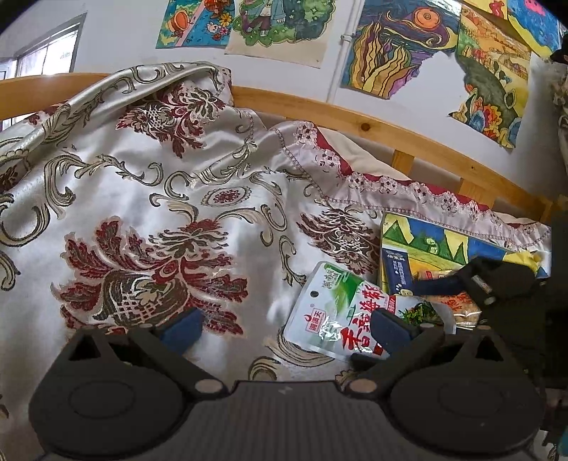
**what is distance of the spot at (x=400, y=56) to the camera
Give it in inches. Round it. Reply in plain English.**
Relative to the camera, the spot at (x=400, y=56) sits at a depth of 19 inches.

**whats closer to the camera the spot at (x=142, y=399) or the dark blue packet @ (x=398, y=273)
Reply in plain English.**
The spot at (x=142, y=399) and the dark blue packet @ (x=398, y=273) differ in depth, and the closer of them is the spot at (x=142, y=399).

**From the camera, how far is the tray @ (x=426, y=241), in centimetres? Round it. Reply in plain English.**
In camera coordinates, the tray @ (x=426, y=241) has a depth of 41 centimetres.

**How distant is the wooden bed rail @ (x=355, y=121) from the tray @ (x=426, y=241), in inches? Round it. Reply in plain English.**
The distance separating the tray @ (x=426, y=241) and the wooden bed rail @ (x=355, y=121) is roughly 12 inches.

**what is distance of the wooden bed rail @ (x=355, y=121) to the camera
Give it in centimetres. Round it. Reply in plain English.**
The estimated depth of the wooden bed rail @ (x=355, y=121) from the camera is 53 centimetres.

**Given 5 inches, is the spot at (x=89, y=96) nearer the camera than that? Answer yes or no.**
no

